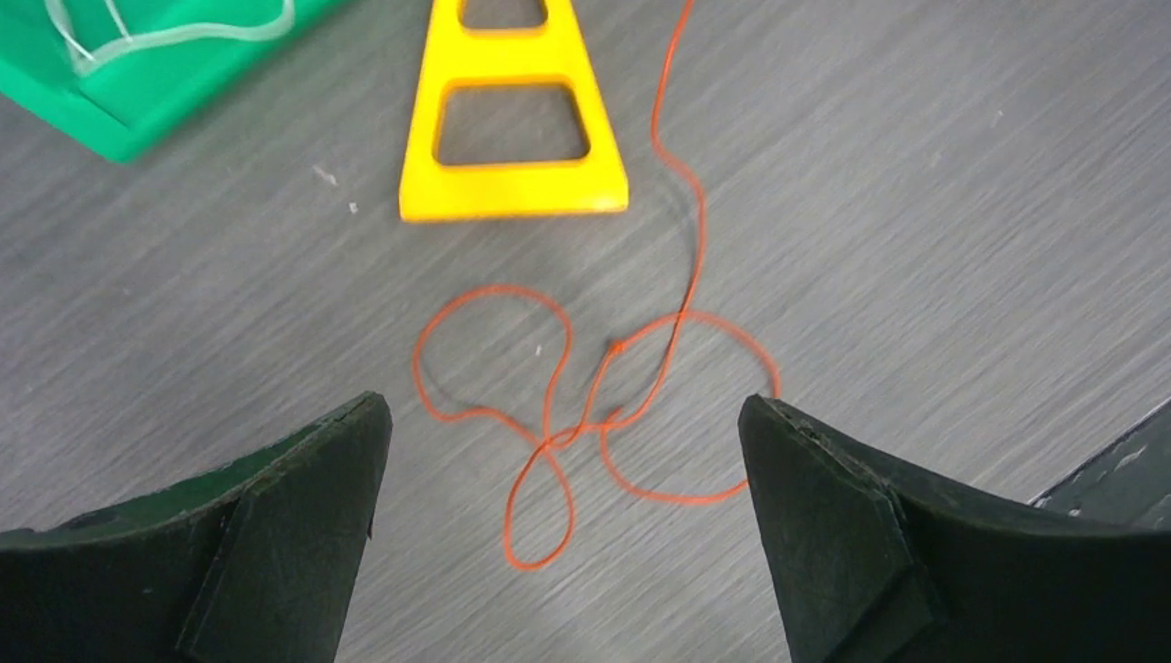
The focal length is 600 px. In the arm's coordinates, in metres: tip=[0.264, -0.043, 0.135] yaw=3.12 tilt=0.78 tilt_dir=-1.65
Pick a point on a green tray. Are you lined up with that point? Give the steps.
Green tray: at (123, 104)
Spot straight below the gripper: (562, 347)
Gap right in the image ≈ -0.159 m
Gap up in the image ≈ 0.095 m
Image right, in the arm's axes = (cos(yaw), sin(yaw)) = (cos(3.12), sin(3.12)) = (-1.000, 0.022)
Image up, in the arm's axes = (-sin(yaw), cos(yaw)) = (-0.022, -1.000)
Move = gap right × image right + gap up × image up = -0.159 × (-1.000, 0.022) + 0.095 × (-0.022, -1.000) = (0.157, -0.098) m
Target = tip + move = (0.264, -0.043) + (0.157, -0.098) = (0.421, -0.141) m
Distance to move = √(0.157² + (-0.098)²) = 0.185 m
Lined up (within 0.02 m)? 0.185 ≥ 0.02, so no
